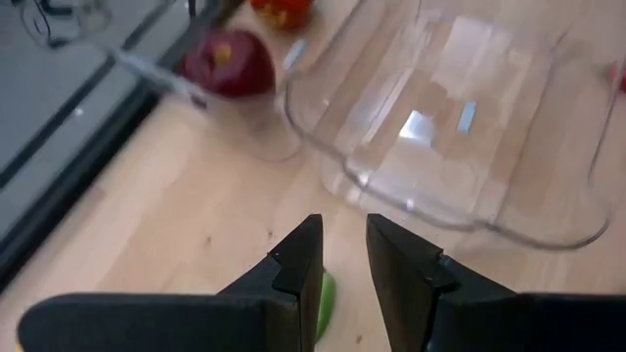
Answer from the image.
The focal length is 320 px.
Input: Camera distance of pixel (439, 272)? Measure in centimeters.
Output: 6.6 cm
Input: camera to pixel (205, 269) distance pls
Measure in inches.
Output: 10.0 in
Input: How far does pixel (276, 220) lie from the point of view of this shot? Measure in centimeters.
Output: 26.3 cm
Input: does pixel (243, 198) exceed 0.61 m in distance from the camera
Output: no
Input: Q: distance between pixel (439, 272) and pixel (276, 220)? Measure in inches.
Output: 8.1 in
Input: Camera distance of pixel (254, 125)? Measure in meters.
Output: 0.295 m
